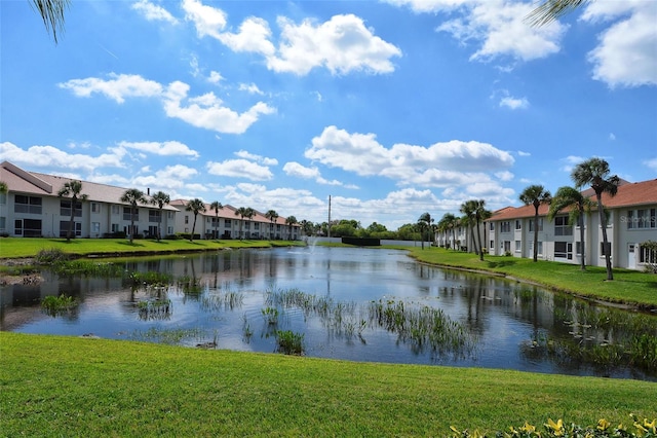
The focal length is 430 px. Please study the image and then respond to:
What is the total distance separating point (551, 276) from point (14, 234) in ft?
194

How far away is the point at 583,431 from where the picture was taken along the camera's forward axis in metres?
4.80

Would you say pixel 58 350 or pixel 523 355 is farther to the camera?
pixel 523 355

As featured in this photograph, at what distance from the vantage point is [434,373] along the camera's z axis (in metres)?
9.52

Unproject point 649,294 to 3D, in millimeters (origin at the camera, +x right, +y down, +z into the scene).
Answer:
(18299, 4304, 24609)

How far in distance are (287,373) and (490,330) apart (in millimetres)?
11964

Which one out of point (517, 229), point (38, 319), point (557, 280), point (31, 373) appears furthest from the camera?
point (517, 229)

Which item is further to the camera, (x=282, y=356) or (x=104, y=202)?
(x=104, y=202)

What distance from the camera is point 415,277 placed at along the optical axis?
131 ft

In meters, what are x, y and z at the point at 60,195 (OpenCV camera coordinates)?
(-35.25, -3.03, 56.66)

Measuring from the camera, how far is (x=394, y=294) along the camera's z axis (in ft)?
89.5

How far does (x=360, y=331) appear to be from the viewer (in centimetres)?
1681

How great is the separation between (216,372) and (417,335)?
31.5ft

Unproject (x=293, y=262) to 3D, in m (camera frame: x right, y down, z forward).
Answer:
(-4.42, 5.44, 53.84)

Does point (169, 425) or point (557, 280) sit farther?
point (557, 280)

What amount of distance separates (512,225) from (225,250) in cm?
4745

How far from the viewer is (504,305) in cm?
2416

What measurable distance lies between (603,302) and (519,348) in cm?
1392

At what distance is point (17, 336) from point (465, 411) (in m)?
11.0

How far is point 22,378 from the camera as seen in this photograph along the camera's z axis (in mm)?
7266

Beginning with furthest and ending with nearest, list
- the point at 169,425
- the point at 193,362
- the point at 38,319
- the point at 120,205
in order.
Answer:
the point at 120,205, the point at 38,319, the point at 193,362, the point at 169,425

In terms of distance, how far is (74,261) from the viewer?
125 feet

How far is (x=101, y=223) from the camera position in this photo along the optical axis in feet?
218
